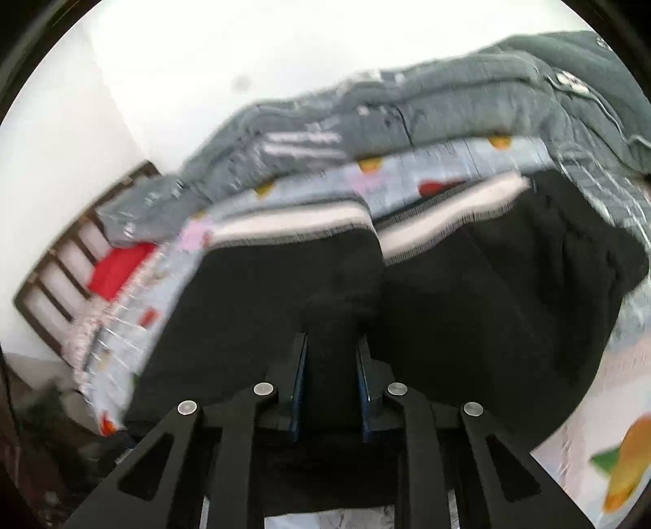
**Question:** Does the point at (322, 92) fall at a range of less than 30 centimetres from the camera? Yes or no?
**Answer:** no

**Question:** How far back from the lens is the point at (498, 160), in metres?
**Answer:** 0.297 metres

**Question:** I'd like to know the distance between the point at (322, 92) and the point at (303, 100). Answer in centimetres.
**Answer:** 4.8 centimetres

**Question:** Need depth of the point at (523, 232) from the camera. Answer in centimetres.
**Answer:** 14.4 centimetres

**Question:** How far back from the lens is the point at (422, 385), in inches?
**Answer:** 4.6 inches

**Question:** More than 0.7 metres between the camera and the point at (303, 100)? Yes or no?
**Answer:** no

